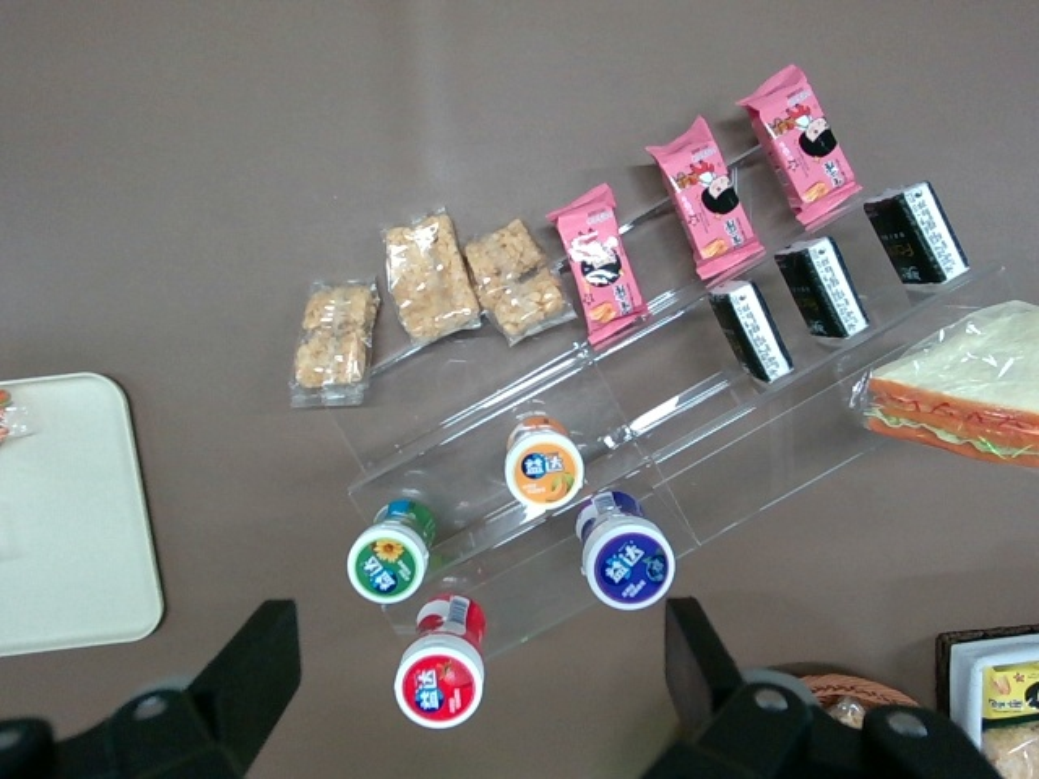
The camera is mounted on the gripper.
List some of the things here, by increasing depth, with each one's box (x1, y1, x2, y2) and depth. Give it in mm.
1. wrapped sandwich: [857, 302, 1039, 467], 386 mm
2. black rectangular box: [776, 237, 869, 338], 453 mm
3. black rectangular box: [709, 281, 792, 381], 454 mm
4. black rectangular box: [864, 182, 969, 284], 454 mm
5. pink snack packet: [739, 65, 862, 227], 517 mm
6. pink snack packet: [646, 117, 765, 281], 525 mm
7. pink snack packet: [547, 183, 646, 346], 529 mm
8. beige wrapped snack: [466, 219, 575, 346], 544 mm
9. beige wrapped snack: [291, 281, 380, 407], 553 mm
10. beige wrapped snack: [383, 213, 481, 344], 557 mm
11. clear acrylic display stand: [330, 149, 1007, 656], 603 mm
12. white tray: [0, 373, 162, 656], 608 mm
13. white tray: [950, 635, 1039, 750], 611 mm

